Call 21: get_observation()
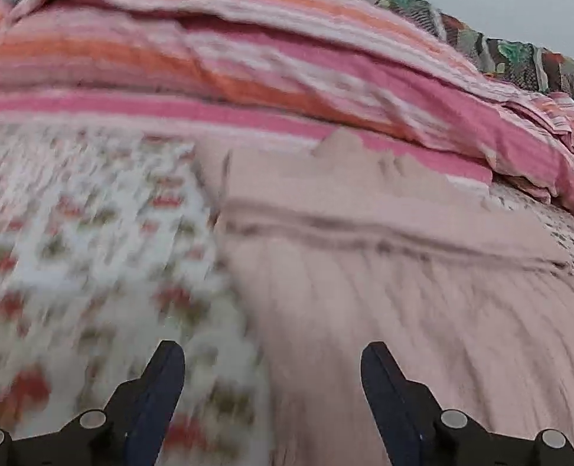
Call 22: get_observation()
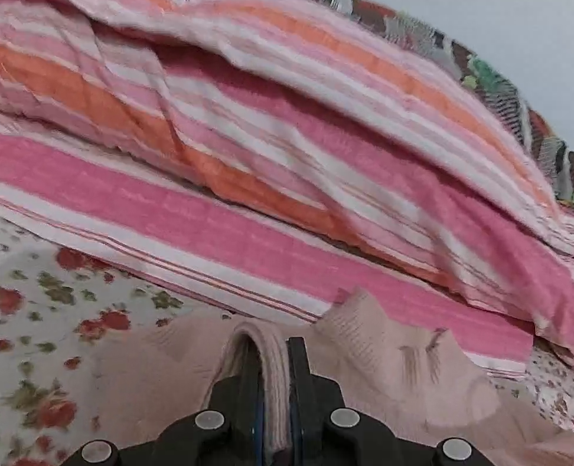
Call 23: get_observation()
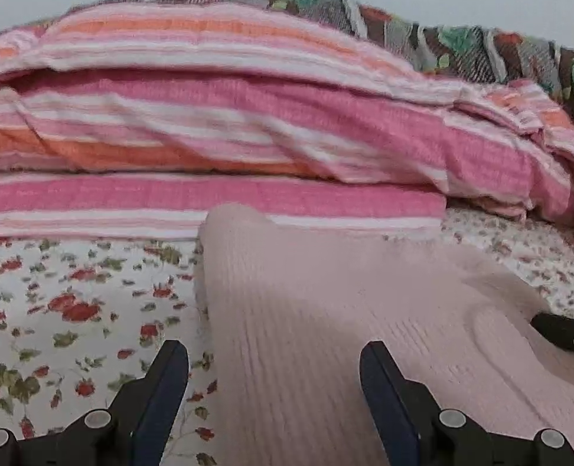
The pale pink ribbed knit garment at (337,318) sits 16.9 centimetres from the camera.
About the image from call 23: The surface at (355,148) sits 40.0 centimetres from the camera.
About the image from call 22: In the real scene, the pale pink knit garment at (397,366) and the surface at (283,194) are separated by 16.9 centimetres, point to point.
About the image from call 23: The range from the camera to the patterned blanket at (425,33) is 53.3 centimetres.
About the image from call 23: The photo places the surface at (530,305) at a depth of 19.7 centimetres.
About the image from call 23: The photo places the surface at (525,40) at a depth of 49.0 centimetres.
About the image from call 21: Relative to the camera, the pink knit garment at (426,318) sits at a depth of 20.5 centimetres.
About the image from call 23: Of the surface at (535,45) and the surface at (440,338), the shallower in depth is the surface at (440,338).
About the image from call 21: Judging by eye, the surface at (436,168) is 49.8 centimetres from the camera.
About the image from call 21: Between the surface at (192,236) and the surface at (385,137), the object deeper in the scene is the surface at (385,137).
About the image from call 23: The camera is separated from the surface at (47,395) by 14.3 centimetres.
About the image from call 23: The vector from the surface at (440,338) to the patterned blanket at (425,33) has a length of 57.1 centimetres.
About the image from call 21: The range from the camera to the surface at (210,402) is 13.8 centimetres.
